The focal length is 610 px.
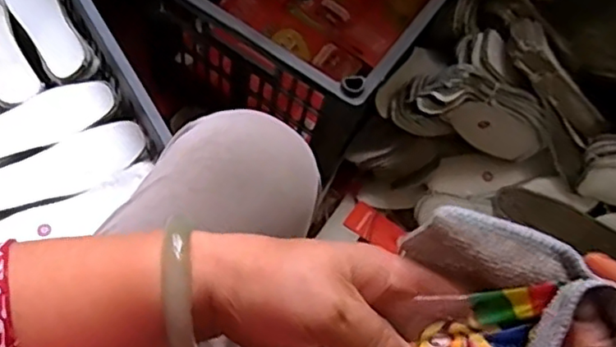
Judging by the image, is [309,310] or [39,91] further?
[39,91]

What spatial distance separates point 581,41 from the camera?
1020 millimetres

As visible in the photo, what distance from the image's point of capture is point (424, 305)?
29.3 centimetres

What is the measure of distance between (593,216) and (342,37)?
44.4cm

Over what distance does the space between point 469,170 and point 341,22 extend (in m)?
0.304

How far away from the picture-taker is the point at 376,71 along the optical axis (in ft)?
2.367

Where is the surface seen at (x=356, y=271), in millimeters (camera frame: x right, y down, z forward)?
(21, 45, 280)

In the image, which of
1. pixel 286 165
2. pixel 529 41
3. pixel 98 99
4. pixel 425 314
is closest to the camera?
pixel 425 314

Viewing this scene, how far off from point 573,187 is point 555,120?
0.319 feet

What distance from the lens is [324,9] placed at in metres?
1.007

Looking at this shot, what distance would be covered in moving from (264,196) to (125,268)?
0.171 meters

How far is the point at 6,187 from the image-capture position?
63.9cm

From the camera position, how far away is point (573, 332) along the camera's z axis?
27.0 cm

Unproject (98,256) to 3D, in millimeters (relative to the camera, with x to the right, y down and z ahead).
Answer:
(-104, 41, 287)

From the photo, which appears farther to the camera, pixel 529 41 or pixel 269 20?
pixel 269 20

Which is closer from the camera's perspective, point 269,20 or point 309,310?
point 309,310

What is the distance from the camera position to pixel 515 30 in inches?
34.32

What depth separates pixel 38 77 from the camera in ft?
2.386

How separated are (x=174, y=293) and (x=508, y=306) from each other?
153 mm

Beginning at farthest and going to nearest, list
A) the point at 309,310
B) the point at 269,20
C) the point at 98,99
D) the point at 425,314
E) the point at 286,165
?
the point at 269,20
the point at 98,99
the point at 286,165
the point at 425,314
the point at 309,310

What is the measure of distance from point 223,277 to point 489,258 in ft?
0.387

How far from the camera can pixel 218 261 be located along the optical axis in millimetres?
286

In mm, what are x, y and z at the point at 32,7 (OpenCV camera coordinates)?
(-361, -218, 766)
